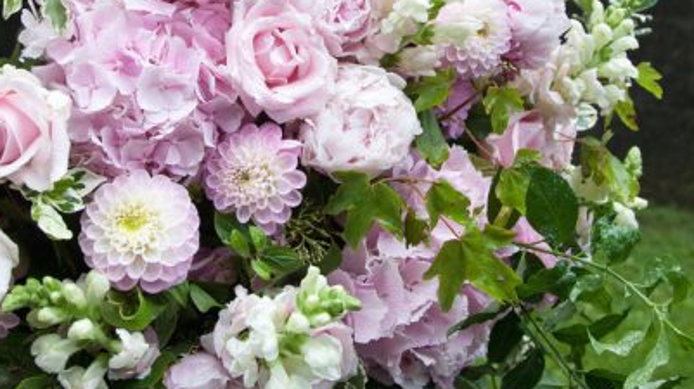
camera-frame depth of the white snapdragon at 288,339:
101.4 cm
